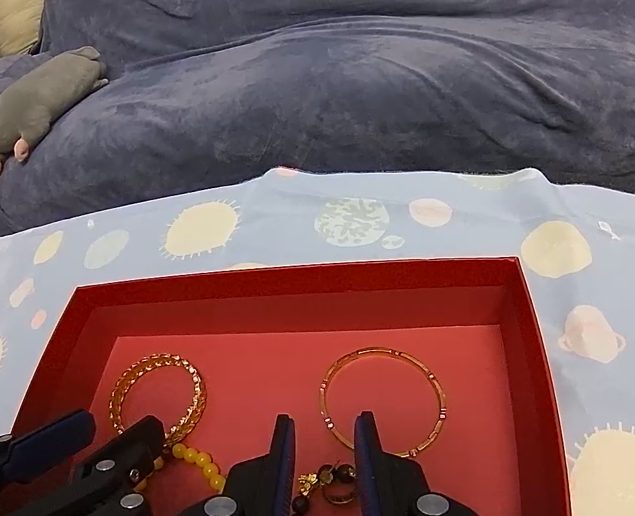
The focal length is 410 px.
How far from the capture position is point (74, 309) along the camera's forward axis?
0.209 meters

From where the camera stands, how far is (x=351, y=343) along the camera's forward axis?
0.677ft

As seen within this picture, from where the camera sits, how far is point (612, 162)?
616 mm

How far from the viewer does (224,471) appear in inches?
6.60

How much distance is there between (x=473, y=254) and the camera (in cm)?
23.9

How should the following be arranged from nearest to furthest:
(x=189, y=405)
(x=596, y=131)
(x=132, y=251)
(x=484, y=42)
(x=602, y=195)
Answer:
(x=189, y=405) → (x=602, y=195) → (x=132, y=251) → (x=596, y=131) → (x=484, y=42)

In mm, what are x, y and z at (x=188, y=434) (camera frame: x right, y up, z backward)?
(-66, -87, -185)

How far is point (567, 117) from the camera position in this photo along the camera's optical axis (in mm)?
601

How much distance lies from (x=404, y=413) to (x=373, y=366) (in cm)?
2.9

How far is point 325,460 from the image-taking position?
0.164 meters

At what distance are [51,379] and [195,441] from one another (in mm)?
89

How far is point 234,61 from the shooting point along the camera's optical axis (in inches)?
32.52

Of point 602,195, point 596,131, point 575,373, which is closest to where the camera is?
point 575,373

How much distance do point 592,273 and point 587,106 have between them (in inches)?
22.46

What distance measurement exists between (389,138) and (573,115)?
341mm

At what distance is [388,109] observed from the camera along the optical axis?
0.665 m

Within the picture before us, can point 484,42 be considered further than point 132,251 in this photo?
Yes

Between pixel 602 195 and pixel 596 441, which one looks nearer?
pixel 596 441

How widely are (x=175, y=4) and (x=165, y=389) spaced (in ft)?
4.015

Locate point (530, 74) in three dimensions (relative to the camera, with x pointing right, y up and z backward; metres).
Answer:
(0.365, 0.338, -0.602)

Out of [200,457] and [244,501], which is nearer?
[244,501]

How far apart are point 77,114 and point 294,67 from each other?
22.81 inches

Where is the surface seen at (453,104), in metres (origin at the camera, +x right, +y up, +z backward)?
(0.227, 0.269, -0.640)
